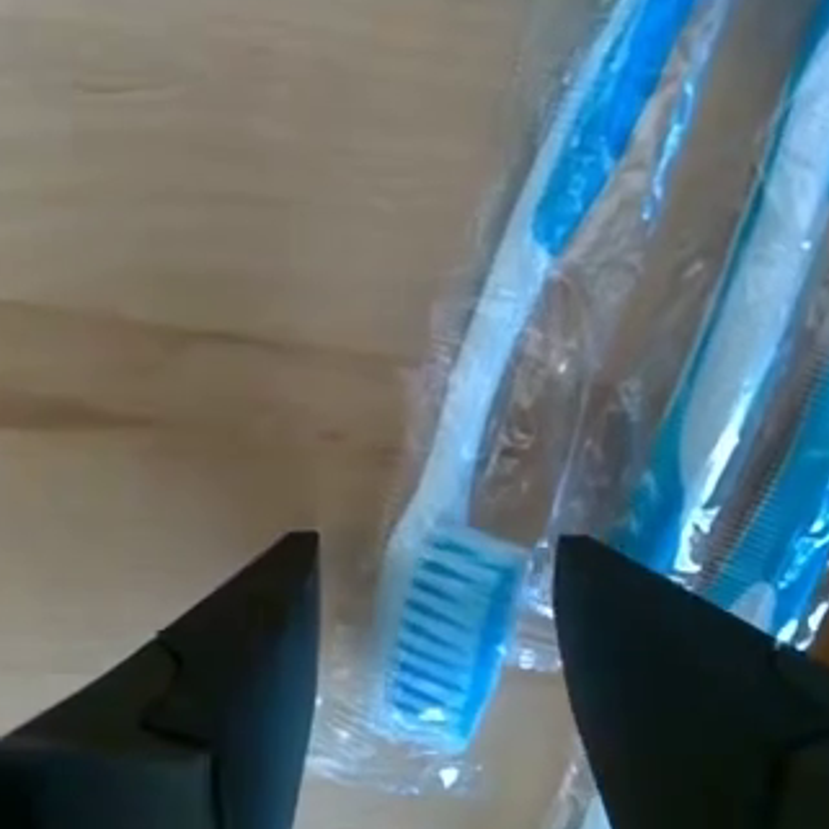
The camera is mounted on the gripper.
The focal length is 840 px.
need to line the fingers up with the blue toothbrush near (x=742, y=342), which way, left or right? Right, I think.
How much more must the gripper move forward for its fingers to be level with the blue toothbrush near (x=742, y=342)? Still 1.1 cm.
